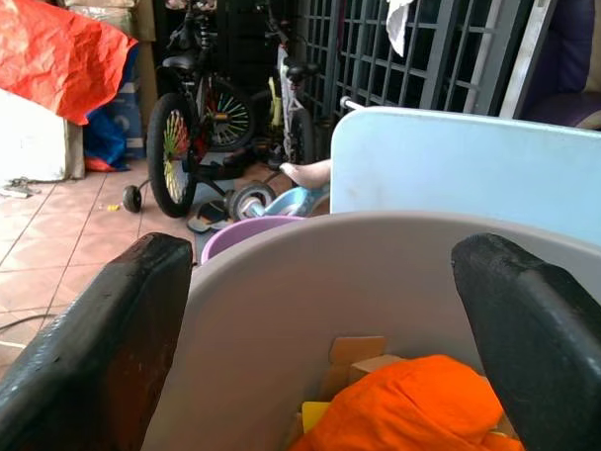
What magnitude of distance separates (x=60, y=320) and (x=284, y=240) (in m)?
0.190

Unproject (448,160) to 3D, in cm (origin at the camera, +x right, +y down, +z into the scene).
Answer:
(13.3, -5.8, 36.0)

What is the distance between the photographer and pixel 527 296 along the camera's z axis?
0.072 m

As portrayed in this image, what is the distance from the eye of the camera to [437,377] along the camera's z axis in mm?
298

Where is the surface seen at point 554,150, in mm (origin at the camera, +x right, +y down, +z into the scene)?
(202, -60, 319)

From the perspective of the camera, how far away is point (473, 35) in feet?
3.566

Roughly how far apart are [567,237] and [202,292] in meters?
0.252

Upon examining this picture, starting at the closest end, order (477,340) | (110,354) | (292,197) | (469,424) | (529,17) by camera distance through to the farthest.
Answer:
(110,354)
(477,340)
(469,424)
(529,17)
(292,197)

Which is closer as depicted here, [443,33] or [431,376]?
[431,376]

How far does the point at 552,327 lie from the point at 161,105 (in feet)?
4.485

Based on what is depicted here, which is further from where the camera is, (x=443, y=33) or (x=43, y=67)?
(x=43, y=67)

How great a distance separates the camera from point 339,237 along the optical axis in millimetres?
274

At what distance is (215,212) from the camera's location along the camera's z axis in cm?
147.7

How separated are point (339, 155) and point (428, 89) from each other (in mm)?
929

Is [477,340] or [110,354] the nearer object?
[110,354]

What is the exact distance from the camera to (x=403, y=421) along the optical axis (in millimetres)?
288

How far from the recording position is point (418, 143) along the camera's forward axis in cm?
36.7

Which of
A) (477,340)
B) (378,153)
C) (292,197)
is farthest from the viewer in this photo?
(292,197)

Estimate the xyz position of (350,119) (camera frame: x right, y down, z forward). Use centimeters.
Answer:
(4.8, -10.3, 38.8)

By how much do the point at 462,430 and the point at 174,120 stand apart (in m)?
1.346

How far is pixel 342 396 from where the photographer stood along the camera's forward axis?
317 millimetres

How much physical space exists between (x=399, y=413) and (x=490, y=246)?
242 millimetres

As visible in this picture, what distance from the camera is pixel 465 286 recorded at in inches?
3.89
